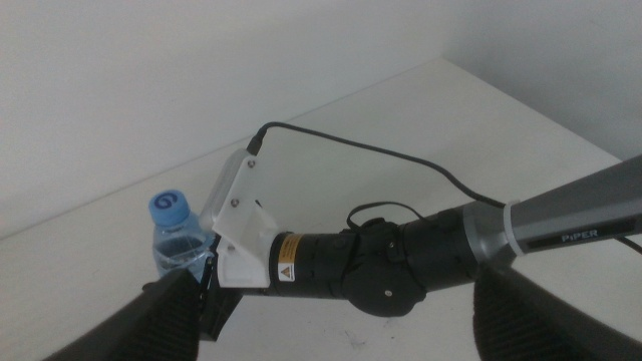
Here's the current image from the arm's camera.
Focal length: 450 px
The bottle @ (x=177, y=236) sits 38 cm from the camera.
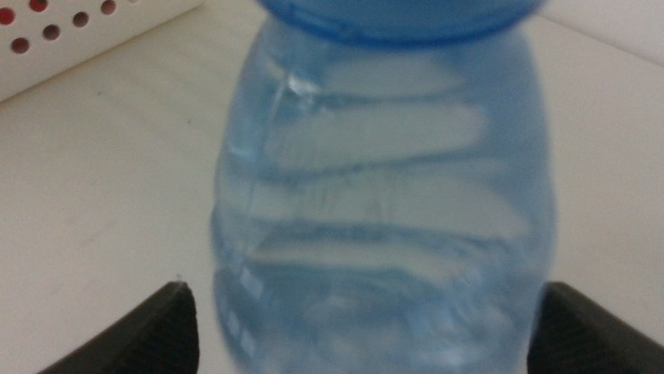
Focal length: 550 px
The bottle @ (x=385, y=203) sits 23 cm from the camera.
